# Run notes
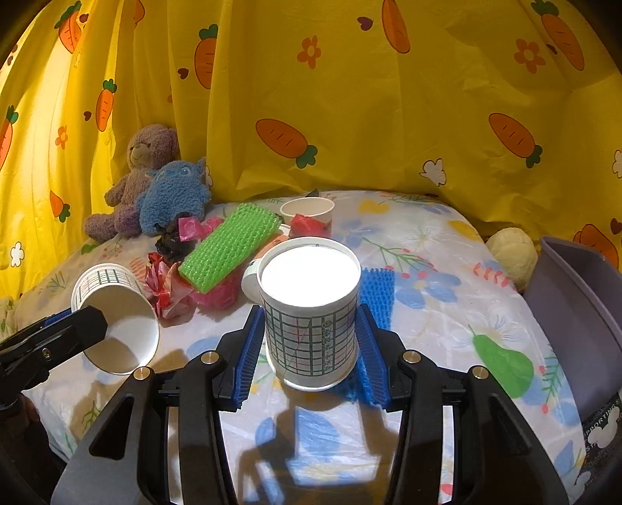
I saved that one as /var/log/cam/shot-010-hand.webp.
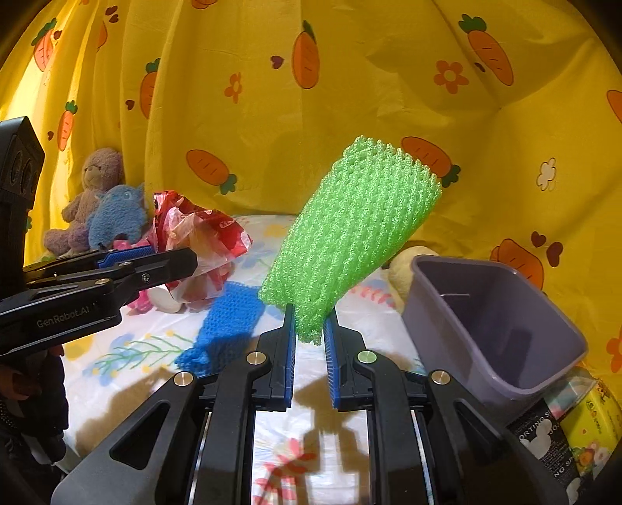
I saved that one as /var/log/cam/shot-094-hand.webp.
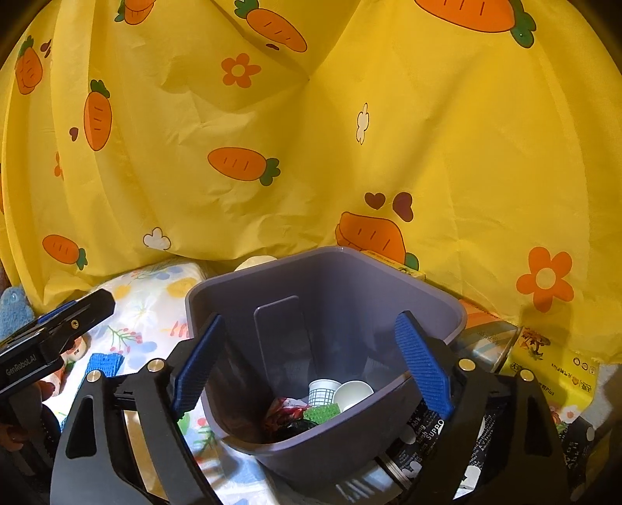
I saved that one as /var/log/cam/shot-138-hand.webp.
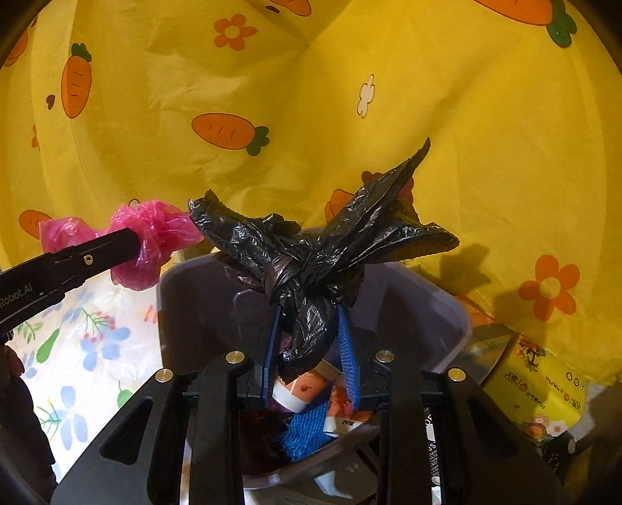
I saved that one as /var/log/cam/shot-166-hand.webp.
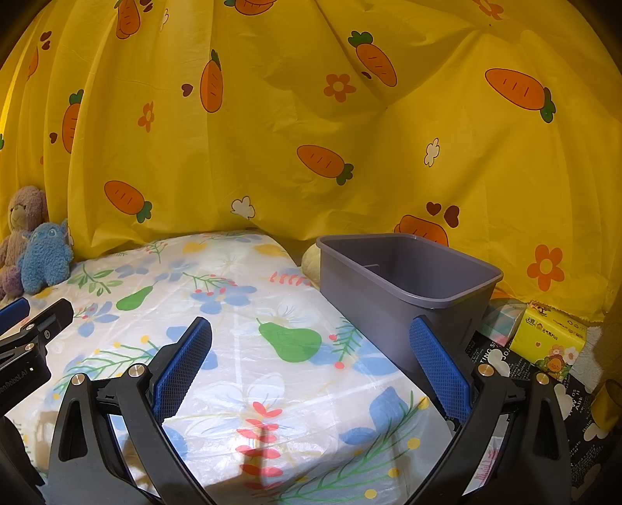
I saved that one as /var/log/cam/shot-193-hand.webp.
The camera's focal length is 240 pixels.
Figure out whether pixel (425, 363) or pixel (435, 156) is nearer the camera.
Pixel (425, 363)

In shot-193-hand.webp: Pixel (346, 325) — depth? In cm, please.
Around 29.0 cm

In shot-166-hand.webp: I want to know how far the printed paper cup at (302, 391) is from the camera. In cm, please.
Around 25.2 cm

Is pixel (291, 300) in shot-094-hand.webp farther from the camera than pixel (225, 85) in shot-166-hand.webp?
No

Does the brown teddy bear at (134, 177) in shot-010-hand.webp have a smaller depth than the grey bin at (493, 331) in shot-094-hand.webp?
No

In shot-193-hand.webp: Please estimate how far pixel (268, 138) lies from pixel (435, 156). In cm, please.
Around 41.5 cm

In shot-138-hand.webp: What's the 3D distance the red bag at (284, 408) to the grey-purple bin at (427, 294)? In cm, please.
Around 29.8 cm

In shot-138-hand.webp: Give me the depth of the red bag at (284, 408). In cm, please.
Around 34.4 cm

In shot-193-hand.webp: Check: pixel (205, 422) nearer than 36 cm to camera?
Yes

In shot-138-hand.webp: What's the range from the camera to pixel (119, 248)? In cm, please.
Around 42.2 cm

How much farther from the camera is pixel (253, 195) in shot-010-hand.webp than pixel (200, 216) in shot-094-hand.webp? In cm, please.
39.7 cm

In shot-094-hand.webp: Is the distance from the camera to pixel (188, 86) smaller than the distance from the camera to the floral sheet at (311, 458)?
No

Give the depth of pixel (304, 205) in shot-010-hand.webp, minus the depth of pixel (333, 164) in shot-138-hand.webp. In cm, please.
-14.0 cm

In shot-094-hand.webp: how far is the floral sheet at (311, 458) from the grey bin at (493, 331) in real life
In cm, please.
Around 37.1 cm

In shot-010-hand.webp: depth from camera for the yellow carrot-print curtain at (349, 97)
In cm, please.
Around 38.7 cm

